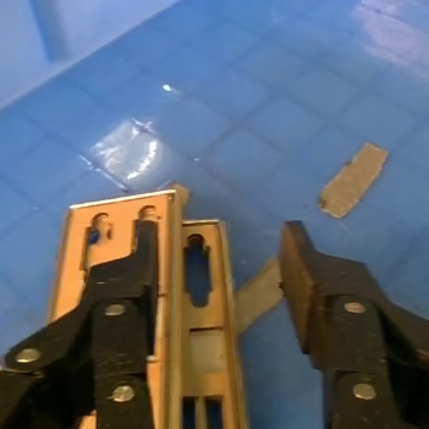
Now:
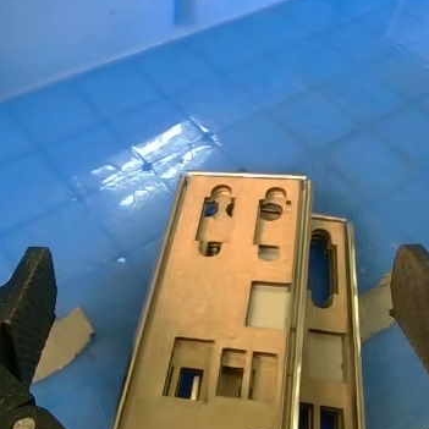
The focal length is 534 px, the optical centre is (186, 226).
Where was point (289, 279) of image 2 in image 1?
[164, 289]
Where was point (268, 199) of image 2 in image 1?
[142, 218]
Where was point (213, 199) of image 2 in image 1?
[94, 228]
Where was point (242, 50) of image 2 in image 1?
[119, 72]
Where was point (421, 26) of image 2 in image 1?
[286, 11]
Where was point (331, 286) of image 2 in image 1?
[210, 284]
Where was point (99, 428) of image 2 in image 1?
out of view
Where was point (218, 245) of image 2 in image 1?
[100, 269]
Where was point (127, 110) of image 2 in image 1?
[16, 155]
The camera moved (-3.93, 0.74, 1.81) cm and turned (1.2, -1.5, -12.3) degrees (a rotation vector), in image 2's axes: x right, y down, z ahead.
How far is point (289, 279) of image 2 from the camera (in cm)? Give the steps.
In image 1: (164, 289)
Lens distortion: small
Without the rotation = (164, 289) rotated by (-1.2, 1.5, 12.3) degrees = (164, 296)
Disparity in x = 164 - 289 = -125 px
Pixels from centre = 164 - 186 = -22 px
Depth = (focal length * move right - pixels from centre * move ahead) / disparity = (534 * (-3.93) - (-22) * 1.81) / (-125) = (-2098.62 - (-39.82)) / (-125) = -2058.8 / (-125) = 16.5 cm
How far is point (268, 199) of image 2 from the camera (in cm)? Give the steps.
In image 1: (142, 218)
Lens distortion: small
Without the rotation = (142, 218) rotated by (-1.2, 1.5, 12.3) degrees = (157, 221)
Disparity in x = 157 - 268 = -111 px
Pixels from centre = 157 - 186 = -29 px
Depth = (focal length * move right - pixels from centre * move ahead) / disparity = (534 * (-3.93) - (-29) * 1.81) / (-111) = (-2098.62 - (-52.49)) / (-111) = -2046.13 / (-111) = 18.4 cm
